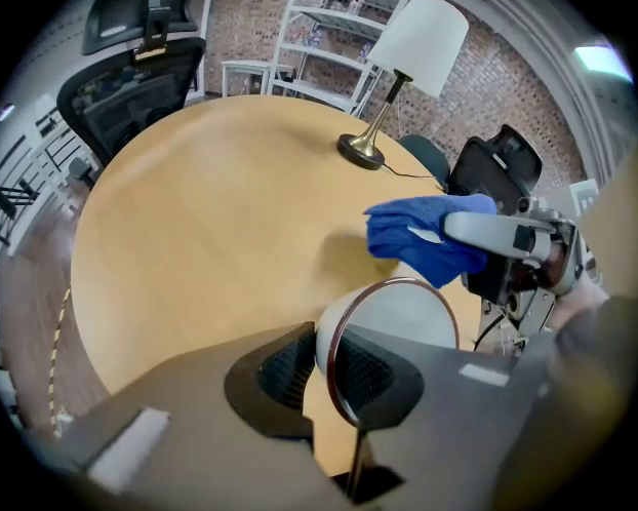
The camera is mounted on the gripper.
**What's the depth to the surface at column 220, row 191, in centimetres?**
About 18.8 cm

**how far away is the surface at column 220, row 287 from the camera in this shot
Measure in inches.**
About 5.6 in

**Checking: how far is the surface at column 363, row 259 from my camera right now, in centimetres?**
About 21.5 cm

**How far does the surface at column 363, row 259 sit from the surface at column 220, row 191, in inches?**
About 8.9 in

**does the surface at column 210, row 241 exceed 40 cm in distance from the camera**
No

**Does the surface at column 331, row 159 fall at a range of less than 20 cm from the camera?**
No

